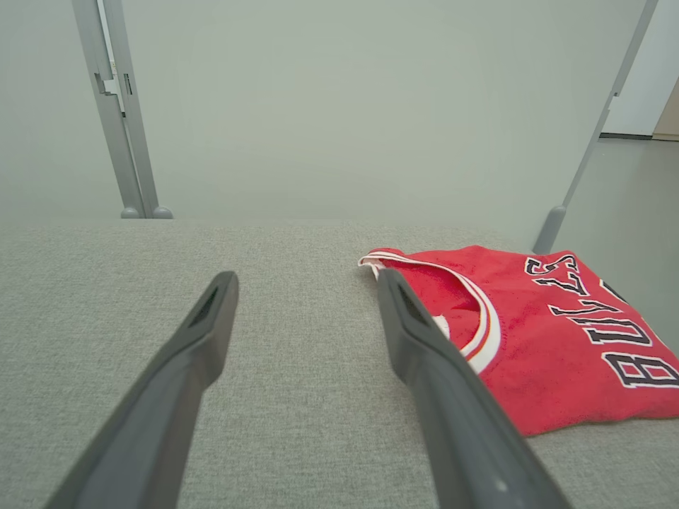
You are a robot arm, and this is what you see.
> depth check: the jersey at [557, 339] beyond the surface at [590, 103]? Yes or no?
no
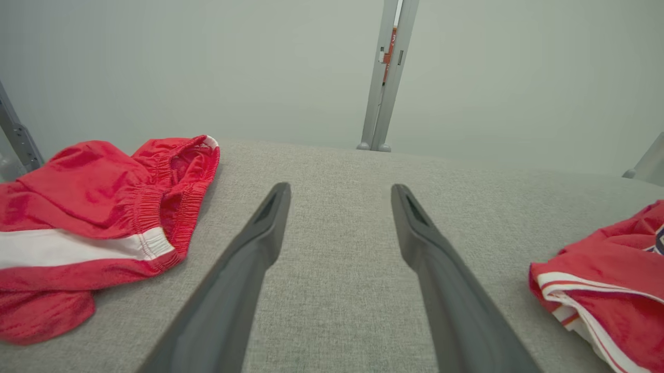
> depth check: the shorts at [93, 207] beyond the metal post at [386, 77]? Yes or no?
no
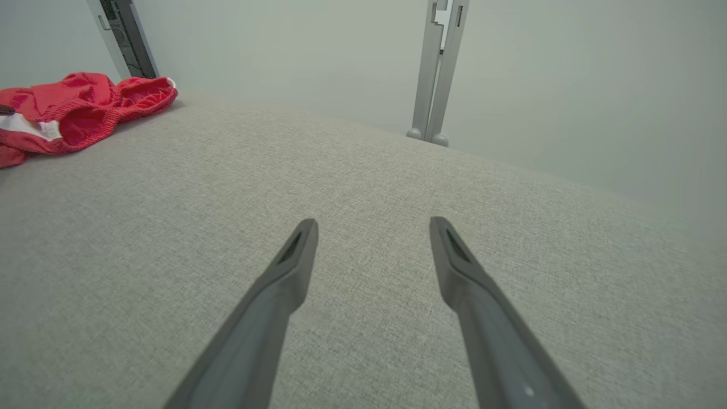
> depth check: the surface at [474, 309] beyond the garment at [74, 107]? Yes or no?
no
